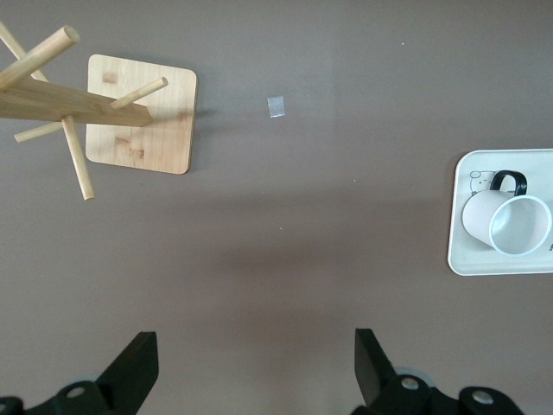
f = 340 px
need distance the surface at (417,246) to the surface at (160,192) Best guess: 449 millimetres.
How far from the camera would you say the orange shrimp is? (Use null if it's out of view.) null
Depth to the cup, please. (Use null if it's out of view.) Approximately 578 millimetres.
